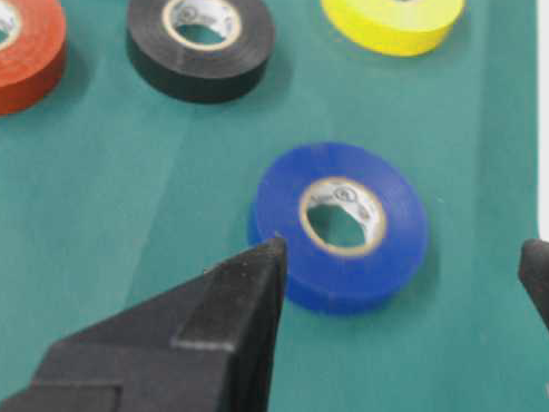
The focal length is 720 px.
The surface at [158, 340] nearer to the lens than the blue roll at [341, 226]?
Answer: Yep
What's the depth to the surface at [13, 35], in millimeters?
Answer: 319
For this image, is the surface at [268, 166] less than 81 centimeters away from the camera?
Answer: Yep
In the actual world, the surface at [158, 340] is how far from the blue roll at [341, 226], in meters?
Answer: 0.235
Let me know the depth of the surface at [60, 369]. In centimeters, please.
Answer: 8.4
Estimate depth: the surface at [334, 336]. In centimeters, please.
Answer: 29.5
